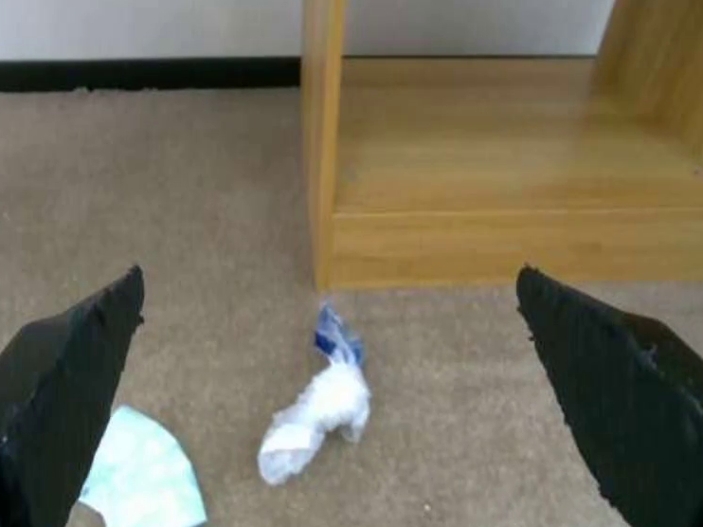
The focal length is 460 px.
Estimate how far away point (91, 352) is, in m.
0.10
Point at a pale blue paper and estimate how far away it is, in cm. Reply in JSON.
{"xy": [143, 481], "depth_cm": 42.6}
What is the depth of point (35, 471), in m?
0.08
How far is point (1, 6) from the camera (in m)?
0.88
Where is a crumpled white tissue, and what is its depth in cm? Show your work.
Position in the image: (319, 411)
Endpoints: (298, 394), (366, 424)
Size in the image = √((366 - 298)² + (424 - 394)²) = 74 px
True size ≈ 7.2 cm
Distance = focal length · true size / size in the image = 460 · 7.2 / 74 = 44.8 cm
